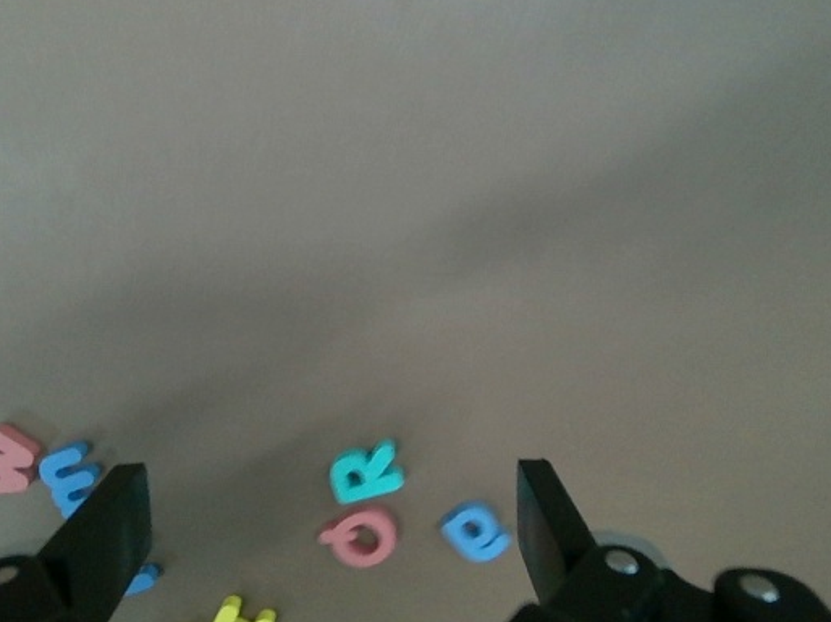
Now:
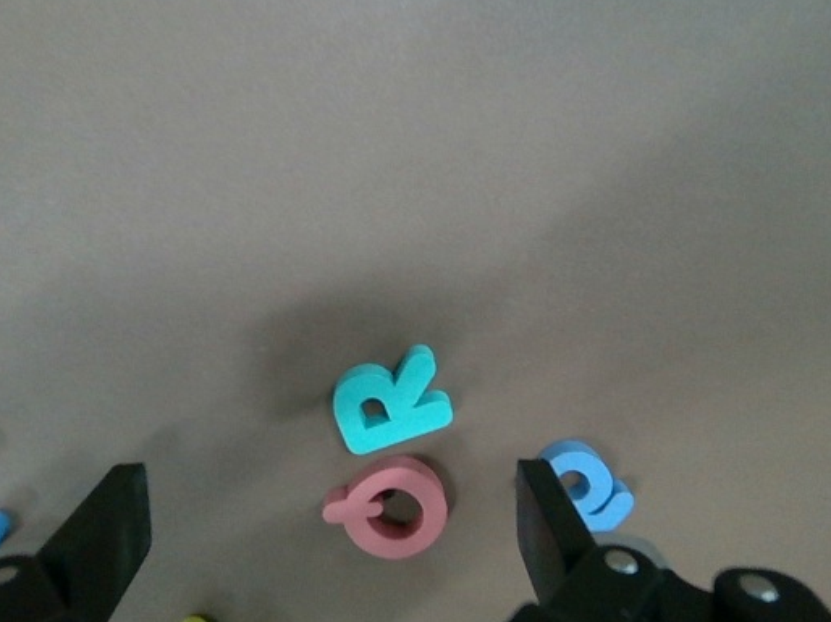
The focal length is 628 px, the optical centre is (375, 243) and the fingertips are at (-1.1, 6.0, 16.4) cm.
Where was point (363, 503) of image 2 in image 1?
[344, 532]
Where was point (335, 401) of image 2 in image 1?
[331, 471]
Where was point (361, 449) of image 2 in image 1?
[344, 501]
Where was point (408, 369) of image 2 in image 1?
[378, 453]
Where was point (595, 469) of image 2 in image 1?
[488, 519]
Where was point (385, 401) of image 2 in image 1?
[362, 472]
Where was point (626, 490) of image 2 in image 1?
[506, 533]
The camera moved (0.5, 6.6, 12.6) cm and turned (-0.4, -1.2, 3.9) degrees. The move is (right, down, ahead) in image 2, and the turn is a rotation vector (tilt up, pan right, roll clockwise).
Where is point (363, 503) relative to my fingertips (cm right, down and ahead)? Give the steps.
Match in image 1: (344, 532)
Lens distortion: small, but the parallax is too slight for a reliable depth
Estimated depth ≈ 19.8 cm
Right of the camera = (x − centre x) × depth ÷ focal length = (363 − 375) × 19.8 ÷ 628 = -0.4 cm
Down from the camera = (y − centre y) × depth ÷ focal length = (503 − 243) × 19.8 ÷ 628 = 8.2 cm
Offset = (right, down, depth) − fingertips = (-0.4, 8.2, 19.8) − (-1.1, 6.0, 16.4) = (0.7, 2.2, 3.4) cm
If I closed now, would that point be between the fingertips? no
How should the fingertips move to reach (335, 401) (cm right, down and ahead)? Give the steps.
Match in image 1: (331, 471)
Lens distortion: small
With the camera's turn undone = (331, 471) rotated by (0.4, 1.2, -3.9) degrees = (360, 468)
Disparity in y = 468 − 401 = 67 px
Pixels from centre = 468 − 243 = 225 px
Depth = (focal length × move down − pixels from centre × move ahead) ÷ disparity = (628 × 6.6 − 225 × 12.6) ÷ 67 = (4144.8 − 2835) ÷ 67 = 1309.8 ÷ 67 = 19.5 cm
Right of the camera = (x − centre x) × depth ÷ focal length = (335 − 375) × 19.5 ÷ 628 = -1.2 cm
Down from the camera = (y − centre y) × depth ÷ focal length = (401 − 243) × 19.5 ÷ 628 = 4.9 cm
Offset = (right, down, depth) − fingertips = (-1.2, 4.9, 19.5) − (-1.1, 6.0, 16.4) = (-0.1, -1.1, 3.1) cm
If I closed now, would that point be between the fingertips? no
